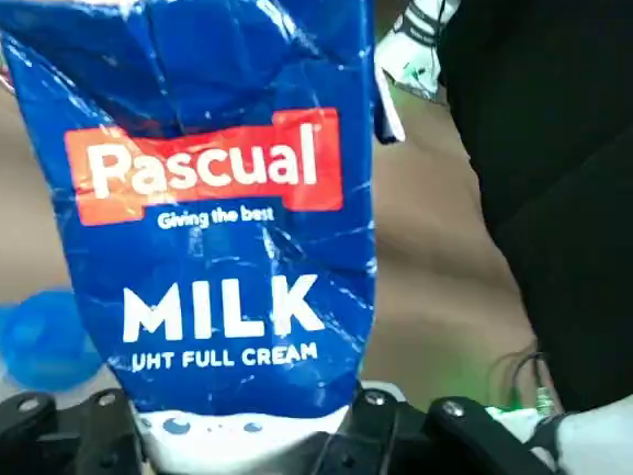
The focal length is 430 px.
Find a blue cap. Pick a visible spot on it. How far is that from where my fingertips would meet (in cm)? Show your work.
Where the fingertips would meet: at (261, 355), depth ≈ 15.6 cm
Blue cap: at (38, 338), depth ≈ 24.0 cm
Forward = object depth - fingertip depth = 24.0 - 15.6 = 8.4 cm
Right of the fingertips ≈ -13.1 cm
Down from the fingertips ≈ 1.8 cm
Distance = √(forward² + right² + down²) = √(8.4² + (-13.1)² + 1.8²) = 15.7 cm
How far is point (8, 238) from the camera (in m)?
0.51
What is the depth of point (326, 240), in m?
0.08
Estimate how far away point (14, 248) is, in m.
0.51
